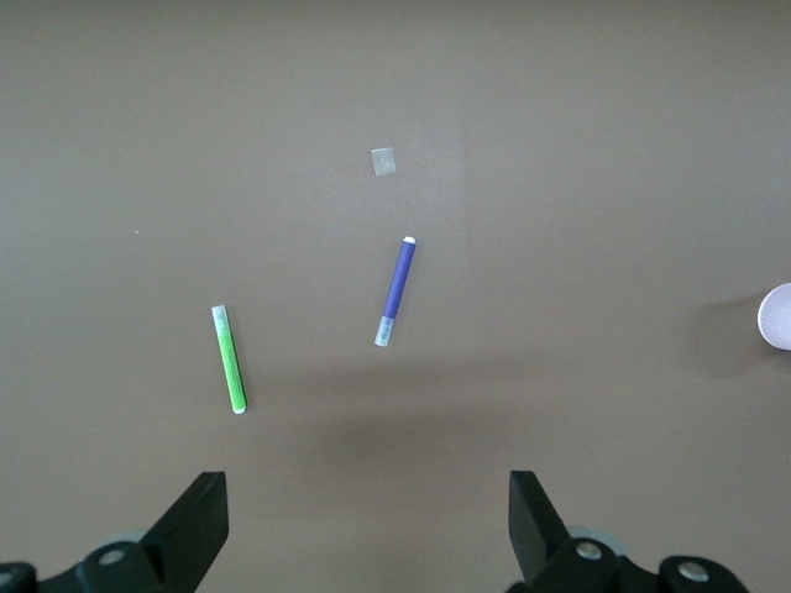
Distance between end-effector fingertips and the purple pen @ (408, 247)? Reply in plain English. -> The straight-line distance between the gripper tips and the purple pen @ (408, 247) is 0.411 m.
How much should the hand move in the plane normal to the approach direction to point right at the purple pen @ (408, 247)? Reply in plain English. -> The sideways and vertical offset from the gripper's axis to the purple pen @ (408, 247) is 0.020 m right and 0.090 m up.
